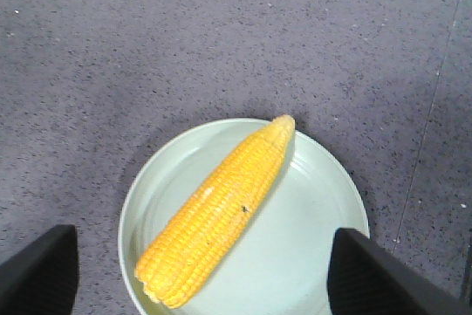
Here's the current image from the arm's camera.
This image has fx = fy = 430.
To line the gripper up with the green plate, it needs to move 4.2 centimetres to the right.
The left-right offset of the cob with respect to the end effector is 0.1 centimetres to the left.
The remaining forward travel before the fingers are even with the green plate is 16.3 centimetres.
